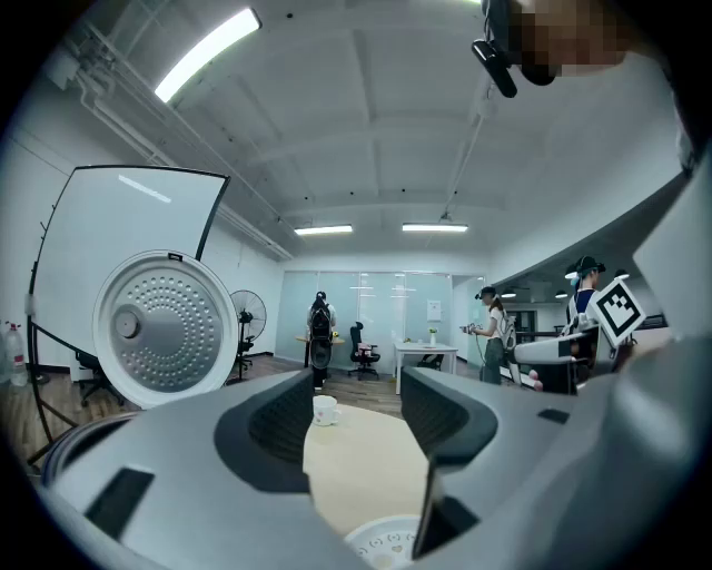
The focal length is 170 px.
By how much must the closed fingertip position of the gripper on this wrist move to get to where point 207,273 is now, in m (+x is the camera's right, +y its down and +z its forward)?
(-0.268, -0.079, 0.124)

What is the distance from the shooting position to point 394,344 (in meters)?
2.937

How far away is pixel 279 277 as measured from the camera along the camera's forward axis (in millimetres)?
4468

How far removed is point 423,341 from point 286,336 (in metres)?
3.315

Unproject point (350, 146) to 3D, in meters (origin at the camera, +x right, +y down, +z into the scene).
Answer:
(-0.104, -2.286, 2.235)

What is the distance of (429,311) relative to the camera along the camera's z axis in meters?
3.638

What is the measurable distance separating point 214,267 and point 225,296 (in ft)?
11.080

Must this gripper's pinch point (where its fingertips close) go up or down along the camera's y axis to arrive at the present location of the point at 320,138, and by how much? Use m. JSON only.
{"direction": "up", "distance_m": 2.324}

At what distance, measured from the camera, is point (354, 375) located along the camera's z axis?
3223 mm

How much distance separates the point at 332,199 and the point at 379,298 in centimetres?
250.2

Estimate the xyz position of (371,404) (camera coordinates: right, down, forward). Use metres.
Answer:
(0.186, 1.602, 2.021)

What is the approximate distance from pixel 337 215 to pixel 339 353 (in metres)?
3.285

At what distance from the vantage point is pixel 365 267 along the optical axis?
13.551ft

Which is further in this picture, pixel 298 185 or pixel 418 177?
pixel 298 185

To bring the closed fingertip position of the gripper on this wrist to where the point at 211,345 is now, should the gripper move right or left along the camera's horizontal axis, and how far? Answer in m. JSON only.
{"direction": "left", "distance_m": 0.260}

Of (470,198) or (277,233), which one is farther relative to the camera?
(277,233)

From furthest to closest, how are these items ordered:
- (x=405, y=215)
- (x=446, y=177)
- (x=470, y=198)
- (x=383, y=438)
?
(x=405, y=215)
(x=470, y=198)
(x=446, y=177)
(x=383, y=438)

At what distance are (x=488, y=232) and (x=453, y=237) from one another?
102.4 centimetres

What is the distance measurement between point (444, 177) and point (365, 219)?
2031 millimetres

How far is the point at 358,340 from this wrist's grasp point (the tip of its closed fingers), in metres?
3.472

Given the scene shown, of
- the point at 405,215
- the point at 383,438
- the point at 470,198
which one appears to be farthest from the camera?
the point at 405,215

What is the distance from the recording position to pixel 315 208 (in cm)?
345.5

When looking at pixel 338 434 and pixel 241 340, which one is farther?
pixel 241 340

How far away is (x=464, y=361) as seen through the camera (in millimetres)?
3983

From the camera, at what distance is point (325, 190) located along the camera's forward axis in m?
3.252

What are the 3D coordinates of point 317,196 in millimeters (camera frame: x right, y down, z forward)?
(-887, -2039, 3414)

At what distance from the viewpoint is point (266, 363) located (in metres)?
3.268
